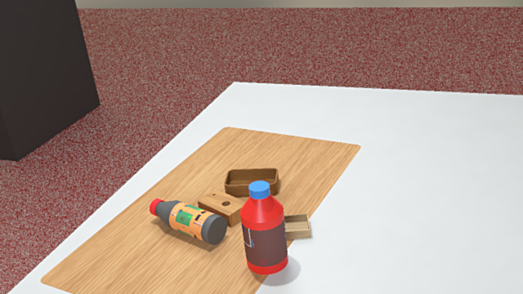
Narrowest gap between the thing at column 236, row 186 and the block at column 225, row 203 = 2 cm
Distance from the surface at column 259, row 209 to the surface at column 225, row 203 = 20 cm
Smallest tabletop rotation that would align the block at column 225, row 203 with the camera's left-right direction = 43 degrees
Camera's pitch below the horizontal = 27 degrees
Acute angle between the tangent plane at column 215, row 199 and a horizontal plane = 0 degrees
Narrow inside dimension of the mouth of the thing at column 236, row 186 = 6 cm
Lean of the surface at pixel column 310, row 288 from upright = 90 degrees
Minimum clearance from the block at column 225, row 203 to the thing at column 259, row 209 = 8 cm
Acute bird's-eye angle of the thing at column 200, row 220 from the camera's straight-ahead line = 50 degrees
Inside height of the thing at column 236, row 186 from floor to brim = 2 cm
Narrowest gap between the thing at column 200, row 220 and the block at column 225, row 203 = 2 cm
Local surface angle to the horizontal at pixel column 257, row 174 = 90 degrees
